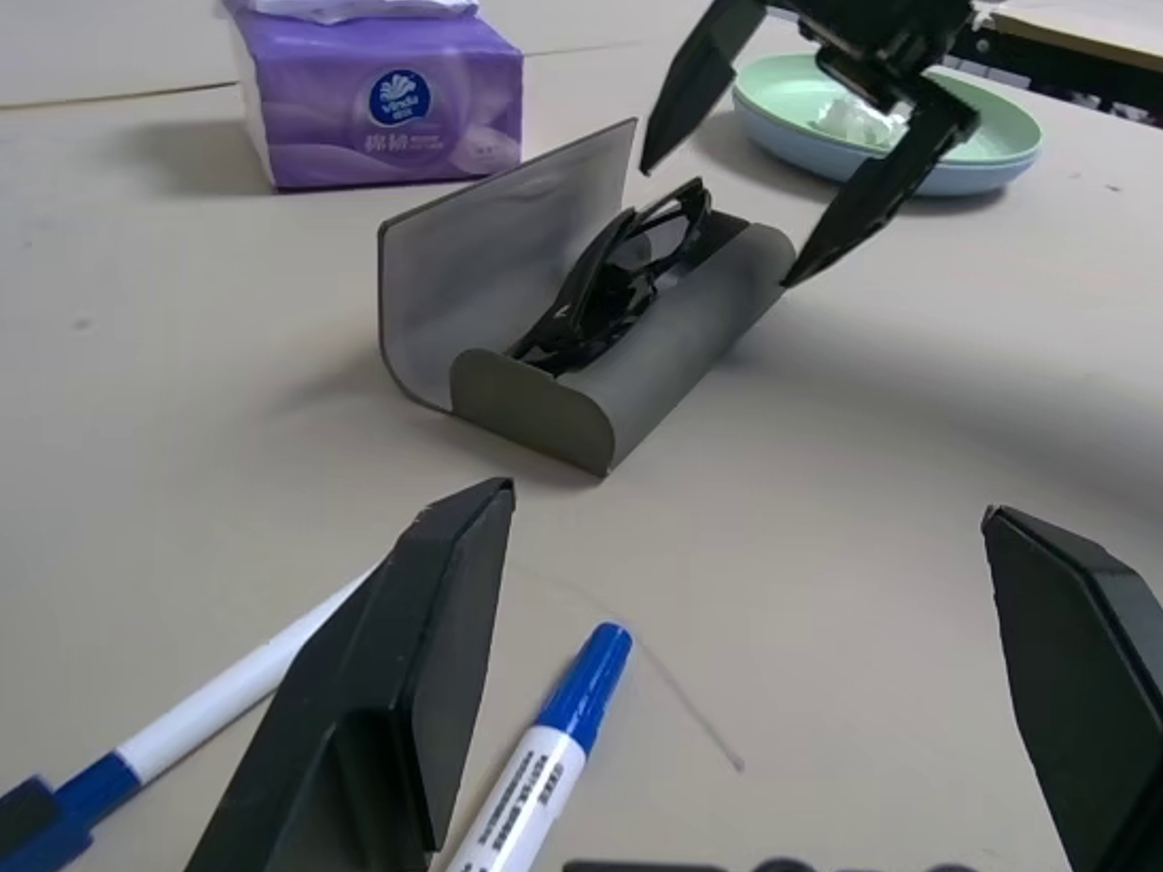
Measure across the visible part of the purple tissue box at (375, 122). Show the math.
Physical span ~ 7.5 cm
Edge pixels: (374, 183), (378, 18)
Span in pixels = sqrt((378 - 374)**2 + (183 - 18)**2) = 165 px
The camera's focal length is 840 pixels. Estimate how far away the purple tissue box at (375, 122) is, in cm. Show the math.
Distance = focal length * physical span / span in pixels = 840 * 7.5 / 165 = 38.2 cm
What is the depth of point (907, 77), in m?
0.287
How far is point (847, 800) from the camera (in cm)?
18.8
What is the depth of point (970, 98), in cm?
58.5
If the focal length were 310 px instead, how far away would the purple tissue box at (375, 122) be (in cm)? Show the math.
Distance = focal length * physical span / span in pixels = 310 * 7.5 / 165 = 14.1 cm
